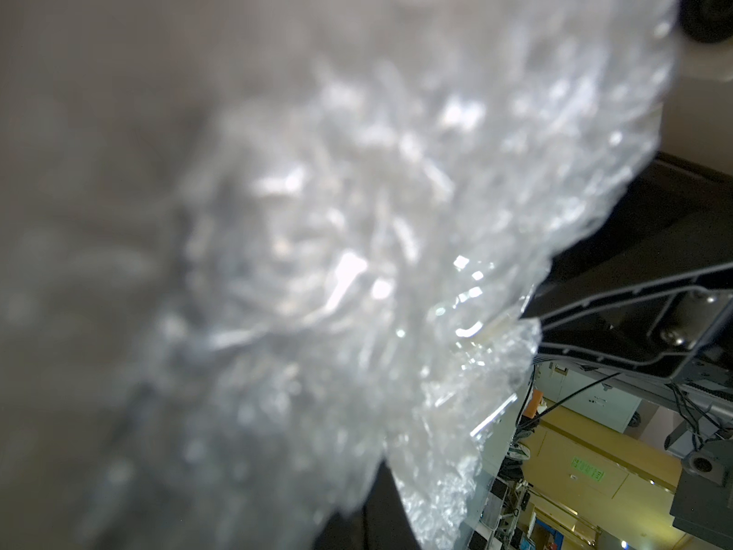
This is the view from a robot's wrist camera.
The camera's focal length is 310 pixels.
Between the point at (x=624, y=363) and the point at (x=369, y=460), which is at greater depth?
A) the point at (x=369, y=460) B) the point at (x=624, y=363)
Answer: B)
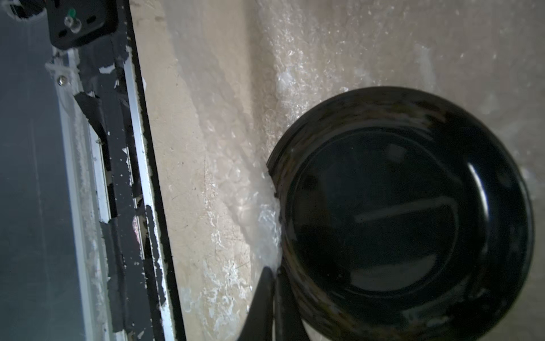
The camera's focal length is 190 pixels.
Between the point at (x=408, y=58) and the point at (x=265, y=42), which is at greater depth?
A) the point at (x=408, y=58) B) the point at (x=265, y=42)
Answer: B)
